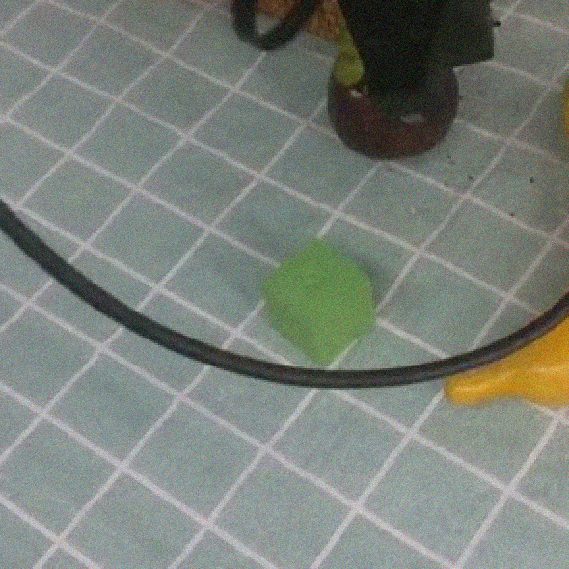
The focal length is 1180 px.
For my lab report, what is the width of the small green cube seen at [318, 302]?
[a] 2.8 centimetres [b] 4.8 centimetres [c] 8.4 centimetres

[b]

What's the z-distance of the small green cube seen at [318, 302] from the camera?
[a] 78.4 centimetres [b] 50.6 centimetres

[b]

